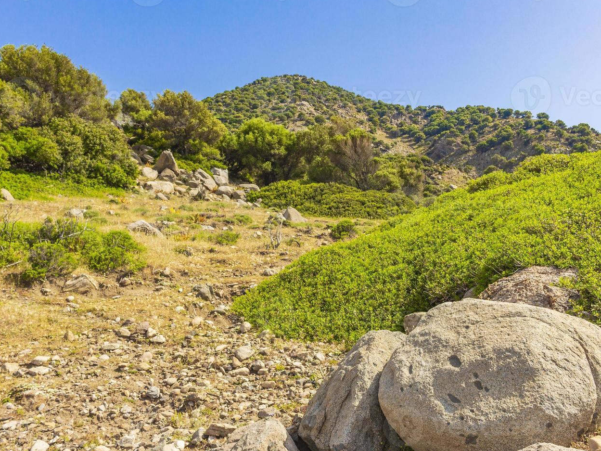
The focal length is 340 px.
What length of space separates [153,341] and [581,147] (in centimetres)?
7378

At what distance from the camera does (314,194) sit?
1198 inches

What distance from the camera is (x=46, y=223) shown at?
9.63 m

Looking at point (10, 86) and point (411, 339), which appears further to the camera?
point (10, 86)

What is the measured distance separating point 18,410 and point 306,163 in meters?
37.2

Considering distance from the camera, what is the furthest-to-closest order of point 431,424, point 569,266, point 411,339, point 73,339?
point 73,339 > point 569,266 > point 411,339 > point 431,424

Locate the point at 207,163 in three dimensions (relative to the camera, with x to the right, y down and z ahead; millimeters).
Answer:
(-9523, -6407, 35206)

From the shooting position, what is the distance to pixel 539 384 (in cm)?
255

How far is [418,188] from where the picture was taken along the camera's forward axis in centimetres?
3975

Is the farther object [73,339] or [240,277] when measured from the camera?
[240,277]

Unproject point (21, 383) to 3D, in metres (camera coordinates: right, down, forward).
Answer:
(-3.74, 2.13, 4.69)

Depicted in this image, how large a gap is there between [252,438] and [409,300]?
411cm

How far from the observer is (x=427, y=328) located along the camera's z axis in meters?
3.39

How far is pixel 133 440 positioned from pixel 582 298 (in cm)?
552

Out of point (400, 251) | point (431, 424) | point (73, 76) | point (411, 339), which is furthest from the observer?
point (73, 76)

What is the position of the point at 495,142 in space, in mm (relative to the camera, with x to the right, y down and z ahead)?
(38824, -16443, 66395)

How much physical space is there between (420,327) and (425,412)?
92 cm

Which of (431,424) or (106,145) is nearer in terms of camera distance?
(431,424)

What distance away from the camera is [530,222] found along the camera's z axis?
616 cm

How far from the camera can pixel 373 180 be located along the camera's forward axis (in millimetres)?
36237

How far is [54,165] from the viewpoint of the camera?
22496mm

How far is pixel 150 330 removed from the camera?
255 inches

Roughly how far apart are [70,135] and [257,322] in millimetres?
23880
